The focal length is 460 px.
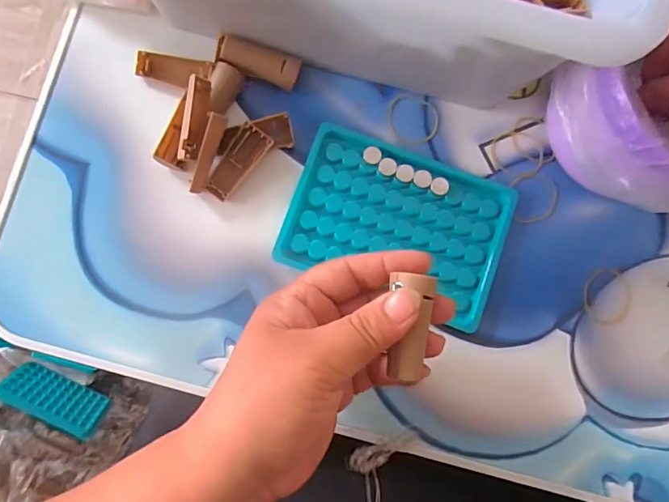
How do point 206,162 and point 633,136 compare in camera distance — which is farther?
point 206,162

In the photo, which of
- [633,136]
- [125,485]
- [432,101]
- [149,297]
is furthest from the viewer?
[432,101]

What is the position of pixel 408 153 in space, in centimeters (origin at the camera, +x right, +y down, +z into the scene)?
(4.7, -6.2, 30.0)

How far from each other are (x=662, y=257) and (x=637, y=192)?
0.083 m

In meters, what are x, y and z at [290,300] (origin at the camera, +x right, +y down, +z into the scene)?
(-0.022, 0.024, 0.221)

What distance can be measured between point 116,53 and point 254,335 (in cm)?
21.7

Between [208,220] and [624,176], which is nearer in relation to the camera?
[624,176]

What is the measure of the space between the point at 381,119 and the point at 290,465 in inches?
8.40

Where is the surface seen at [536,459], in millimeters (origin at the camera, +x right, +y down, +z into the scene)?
(120, 125, 287)

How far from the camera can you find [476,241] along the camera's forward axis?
298mm

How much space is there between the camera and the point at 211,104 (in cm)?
28.1

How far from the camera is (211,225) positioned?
0.943 feet

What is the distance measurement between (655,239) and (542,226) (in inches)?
2.93

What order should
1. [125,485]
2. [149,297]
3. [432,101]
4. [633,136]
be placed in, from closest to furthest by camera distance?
[125,485], [633,136], [149,297], [432,101]

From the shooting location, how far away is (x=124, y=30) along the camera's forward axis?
0.991ft

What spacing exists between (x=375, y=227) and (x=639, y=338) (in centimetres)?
17.9

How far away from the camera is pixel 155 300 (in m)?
0.280

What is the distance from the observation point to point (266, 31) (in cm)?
29.7

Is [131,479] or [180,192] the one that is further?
[180,192]

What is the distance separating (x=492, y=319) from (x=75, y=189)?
273 mm

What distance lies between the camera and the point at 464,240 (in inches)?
11.72

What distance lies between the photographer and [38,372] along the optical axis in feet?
1.989

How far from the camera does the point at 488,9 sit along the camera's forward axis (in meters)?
0.203
